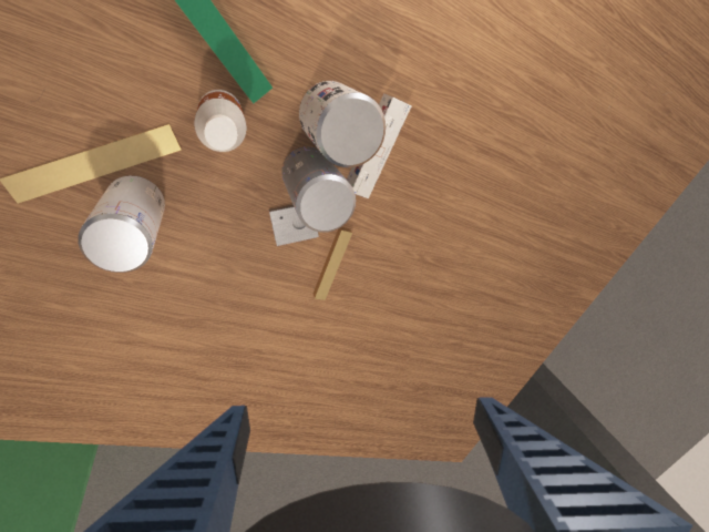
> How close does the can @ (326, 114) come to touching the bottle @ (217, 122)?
67 mm
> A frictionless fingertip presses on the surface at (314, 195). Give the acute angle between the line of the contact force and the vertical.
0 degrees
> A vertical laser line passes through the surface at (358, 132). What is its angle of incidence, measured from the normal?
0 degrees
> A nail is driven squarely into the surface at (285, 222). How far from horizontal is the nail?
89 degrees
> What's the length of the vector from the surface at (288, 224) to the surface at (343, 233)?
81 mm
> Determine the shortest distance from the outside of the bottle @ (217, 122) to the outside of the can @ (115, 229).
92 mm
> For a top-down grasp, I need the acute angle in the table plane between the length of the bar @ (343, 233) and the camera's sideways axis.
68 degrees
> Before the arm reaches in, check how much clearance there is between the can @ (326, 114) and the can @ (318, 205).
7 mm
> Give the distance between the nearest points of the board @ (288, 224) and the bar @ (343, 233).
27 mm
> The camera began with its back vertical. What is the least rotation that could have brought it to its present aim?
55 degrees
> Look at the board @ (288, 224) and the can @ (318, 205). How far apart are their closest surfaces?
10 mm
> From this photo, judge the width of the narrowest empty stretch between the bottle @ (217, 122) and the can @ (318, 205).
67 mm
